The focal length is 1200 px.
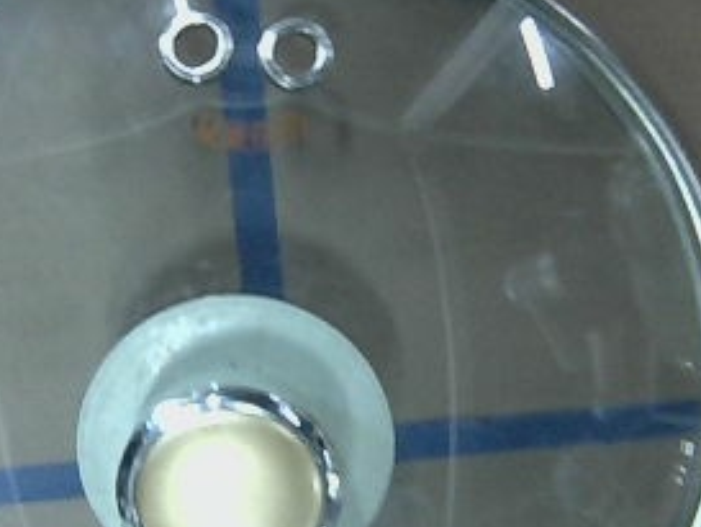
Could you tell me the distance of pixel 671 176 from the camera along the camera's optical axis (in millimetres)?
288

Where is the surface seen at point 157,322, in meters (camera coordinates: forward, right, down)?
(0.250, -0.041, 0.012)

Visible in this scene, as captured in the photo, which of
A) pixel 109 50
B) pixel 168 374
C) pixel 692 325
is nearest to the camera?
pixel 168 374

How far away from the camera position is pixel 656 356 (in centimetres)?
29.8

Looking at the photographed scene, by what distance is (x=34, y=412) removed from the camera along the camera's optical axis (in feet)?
0.954

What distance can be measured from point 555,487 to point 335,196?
92 millimetres

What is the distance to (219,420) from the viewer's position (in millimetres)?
228

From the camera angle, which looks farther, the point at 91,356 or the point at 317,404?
the point at 91,356

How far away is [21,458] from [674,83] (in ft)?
0.591

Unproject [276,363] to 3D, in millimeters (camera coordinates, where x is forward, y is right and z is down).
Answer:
(243, -15, 20)

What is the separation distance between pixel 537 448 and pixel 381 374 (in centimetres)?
4.3

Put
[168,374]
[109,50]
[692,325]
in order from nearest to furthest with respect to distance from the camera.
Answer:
[168,374]
[109,50]
[692,325]

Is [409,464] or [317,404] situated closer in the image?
[317,404]

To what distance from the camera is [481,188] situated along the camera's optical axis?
286 millimetres

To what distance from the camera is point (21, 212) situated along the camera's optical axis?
280 mm

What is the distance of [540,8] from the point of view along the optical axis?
278mm

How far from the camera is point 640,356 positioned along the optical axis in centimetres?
29.7

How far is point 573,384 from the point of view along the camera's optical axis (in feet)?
0.977

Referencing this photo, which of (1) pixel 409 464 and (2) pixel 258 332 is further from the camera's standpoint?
(1) pixel 409 464

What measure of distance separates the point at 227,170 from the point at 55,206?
4.2 centimetres

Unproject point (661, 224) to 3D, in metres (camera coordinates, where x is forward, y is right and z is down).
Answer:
(0.291, 0.073, -0.009)

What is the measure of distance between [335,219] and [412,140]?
0.026 meters

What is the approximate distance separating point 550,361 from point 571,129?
56 millimetres
